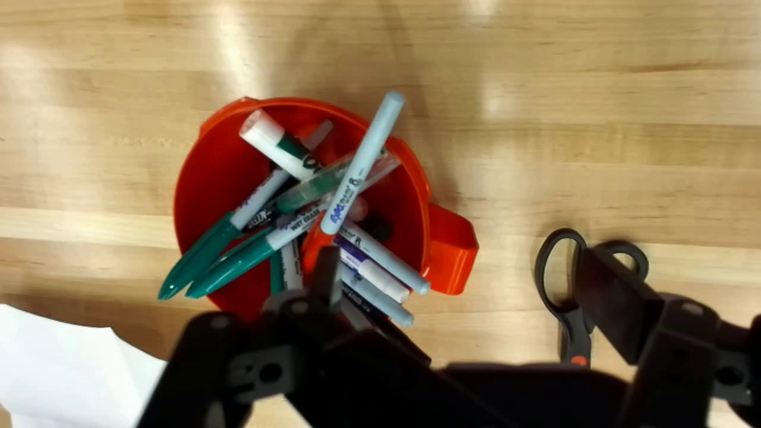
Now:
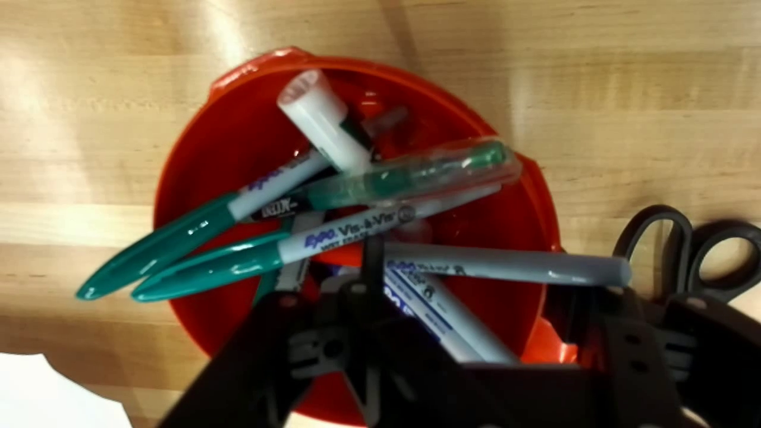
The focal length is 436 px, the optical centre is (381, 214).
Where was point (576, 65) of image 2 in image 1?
[506, 129]
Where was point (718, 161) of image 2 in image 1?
[606, 199]
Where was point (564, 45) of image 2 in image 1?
[497, 116]
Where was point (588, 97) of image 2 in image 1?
[515, 151]
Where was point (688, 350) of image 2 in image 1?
on the gripper
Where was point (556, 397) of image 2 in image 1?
on the gripper
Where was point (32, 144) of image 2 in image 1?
[112, 169]
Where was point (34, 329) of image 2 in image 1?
[97, 311]
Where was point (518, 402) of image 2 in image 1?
on the gripper
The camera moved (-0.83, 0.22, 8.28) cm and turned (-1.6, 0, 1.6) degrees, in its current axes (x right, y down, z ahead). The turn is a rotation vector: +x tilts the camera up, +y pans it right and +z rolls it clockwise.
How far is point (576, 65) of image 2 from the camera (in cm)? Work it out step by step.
Same point in image 1: (506, 129)
Lens distortion: small
Without the rotation = (506, 129) rotated by (1.6, 0, -1.6) degrees = (504, 113)
Parallax in x = 504 − 576 = -72 px
Pixels from centre = 504 − 381 = 123 px
Depth = (focal length × move right − pixels from centre × move ahead) / parallax = (436 × (-0.83) − 123 × 8.28) / (-72) = (-361.88 − 1018.44) / (-72) = -1380.32 / (-72) = 19.2 cm
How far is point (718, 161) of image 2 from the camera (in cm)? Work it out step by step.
Same point in image 1: (606, 199)
Lens distortion: small
Without the rotation = (606, 199) rotated by (1.6, 0, -1.6) degrees = (606, 181)
Parallax in x = 606 − 718 = -112 px
Pixels from centre = 606 − 381 = 225 px
Depth = (focal length × move right − pixels from centre × move ahead) / parallax = (436 × (-0.83) − 225 × 8.28) / (-112) = (-361.88 − 1863) / (-112) = -2224.88 / (-112) = 19.9 cm
